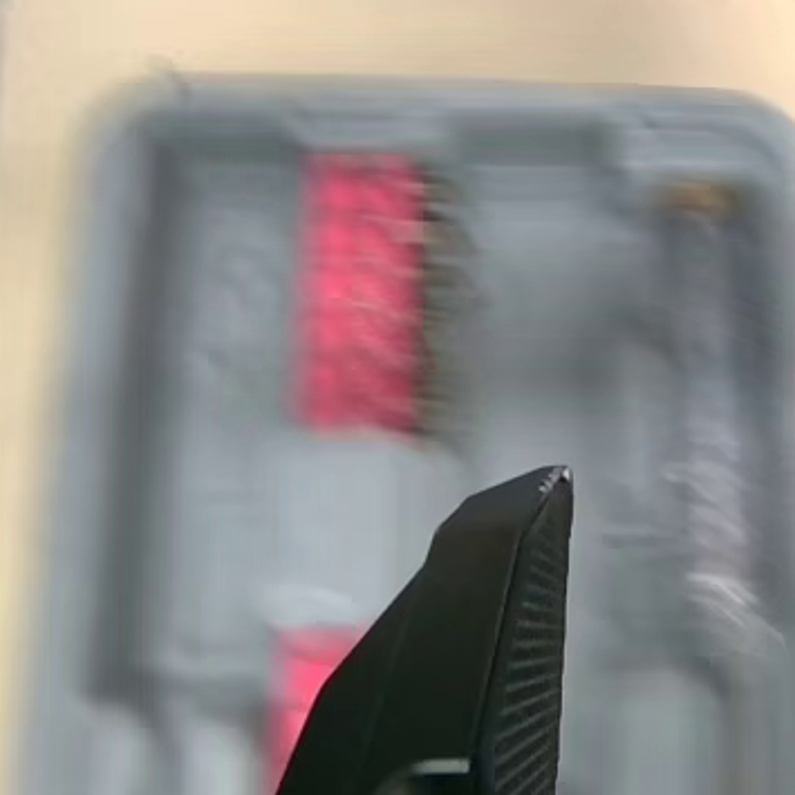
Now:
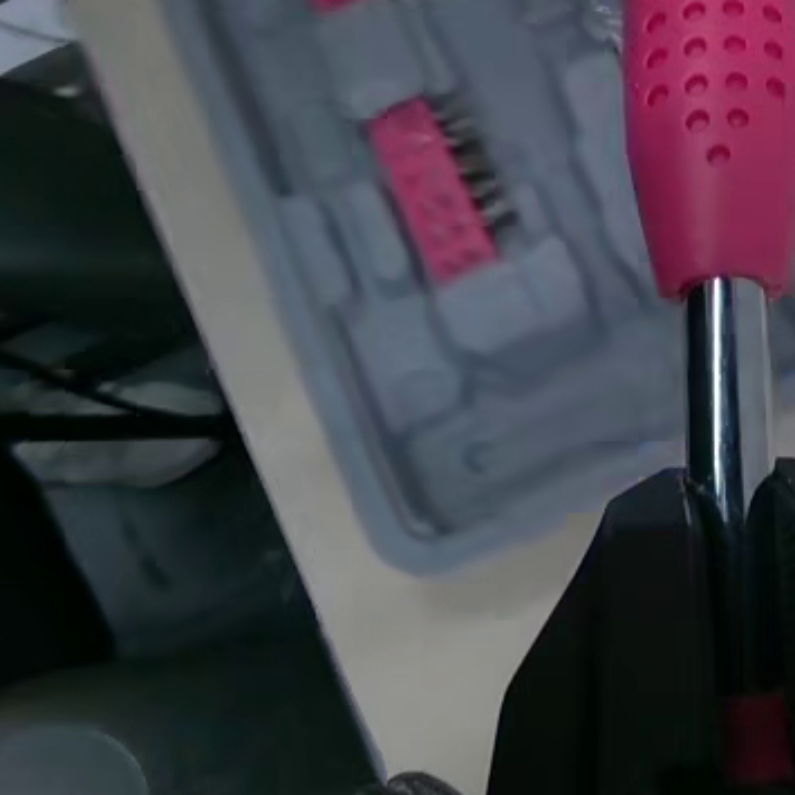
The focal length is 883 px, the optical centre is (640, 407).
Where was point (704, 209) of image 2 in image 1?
moved
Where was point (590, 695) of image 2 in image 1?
on the gripper
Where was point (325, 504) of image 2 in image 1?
out of view
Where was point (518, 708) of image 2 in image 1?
on the gripper
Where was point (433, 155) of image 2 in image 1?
hidden
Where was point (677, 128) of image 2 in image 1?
moved
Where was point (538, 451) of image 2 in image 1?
out of view
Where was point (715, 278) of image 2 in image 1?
moved
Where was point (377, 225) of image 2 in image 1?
out of view
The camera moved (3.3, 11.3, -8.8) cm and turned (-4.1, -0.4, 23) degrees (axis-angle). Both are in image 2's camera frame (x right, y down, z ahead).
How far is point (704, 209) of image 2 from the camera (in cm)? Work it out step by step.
Same point in image 1: it moved, so can't triangulate
Estimated depth: about 9.9 cm
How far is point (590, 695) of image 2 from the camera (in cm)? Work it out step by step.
Same point in image 1: it moves with the camera, so can't triangulate
Estimated depth: about 6.5 cm
